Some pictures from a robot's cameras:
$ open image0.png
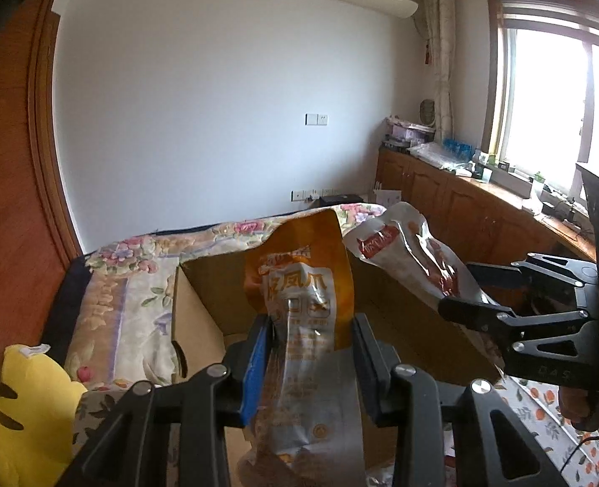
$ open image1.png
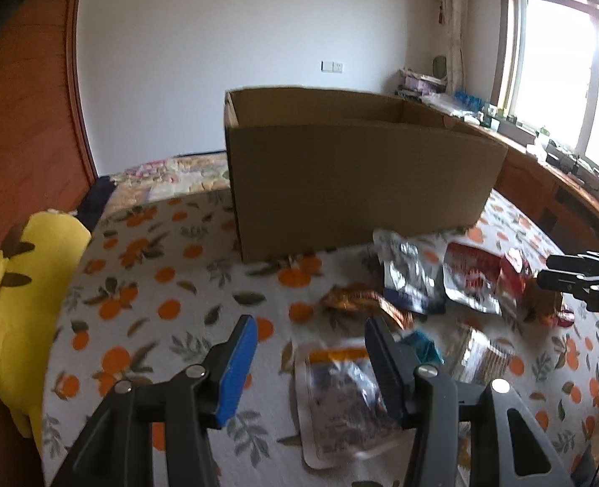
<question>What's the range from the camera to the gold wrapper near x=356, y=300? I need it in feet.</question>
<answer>0.6 feet</answer>
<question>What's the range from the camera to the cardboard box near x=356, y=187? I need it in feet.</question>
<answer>0.7 feet</answer>
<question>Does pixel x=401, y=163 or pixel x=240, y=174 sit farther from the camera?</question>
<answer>pixel x=401, y=163</answer>
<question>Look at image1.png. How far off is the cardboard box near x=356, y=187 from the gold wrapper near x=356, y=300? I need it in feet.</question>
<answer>0.3 feet</answer>
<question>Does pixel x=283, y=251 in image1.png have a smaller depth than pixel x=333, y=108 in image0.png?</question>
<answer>yes</answer>
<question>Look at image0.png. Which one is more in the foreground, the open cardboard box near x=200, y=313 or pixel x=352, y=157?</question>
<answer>the open cardboard box near x=200, y=313</answer>
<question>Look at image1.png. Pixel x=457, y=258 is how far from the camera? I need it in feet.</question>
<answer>0.8 feet</answer>
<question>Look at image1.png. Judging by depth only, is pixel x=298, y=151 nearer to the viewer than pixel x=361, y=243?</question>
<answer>yes</answer>
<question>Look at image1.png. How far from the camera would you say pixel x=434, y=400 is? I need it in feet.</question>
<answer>0.2 feet</answer>
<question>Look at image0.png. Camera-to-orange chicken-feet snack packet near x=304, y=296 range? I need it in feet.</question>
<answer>0.4 feet</answer>
